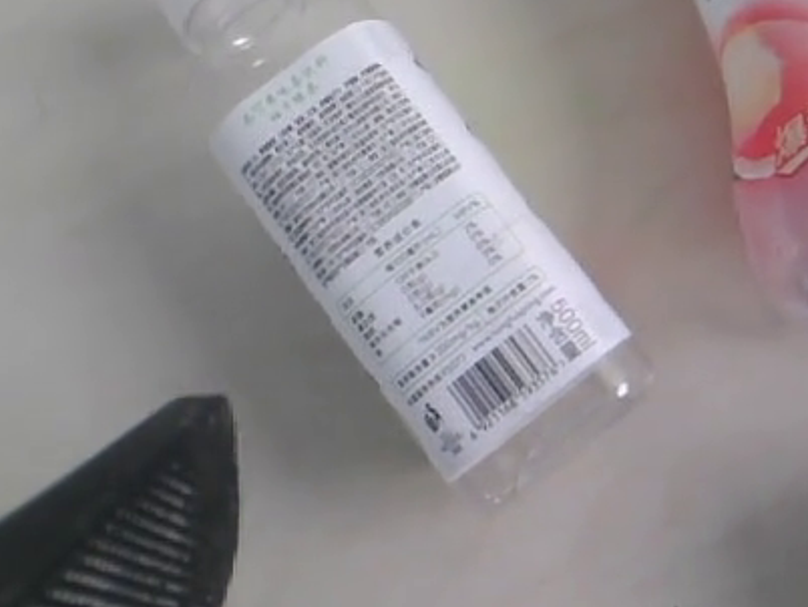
From the jaws, how far left or right is the white-labelled bottle at pixel <479, 324>? Report lengths in millimeters. No need to be exact. Positive means right.
-15
How far forward of the tool tip is the white-labelled bottle at pixel <479, 324>, along the tool axis? Report lengths in millimeters. No need to be exact.
118
